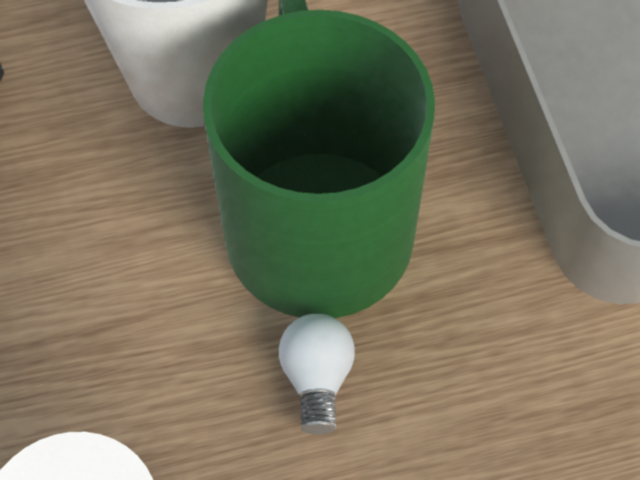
By my estimate, the bulb seen at (317, 367) is 41.0 cm from the camera.
In this photo, of the spot at pixel (210, 132) and the spot at pixel (364, 295), the one closer to the camera is the spot at pixel (210, 132).
The distance of the mug seen at (319, 138) from the spot at pixel (600, 69) is about 14.0 cm.
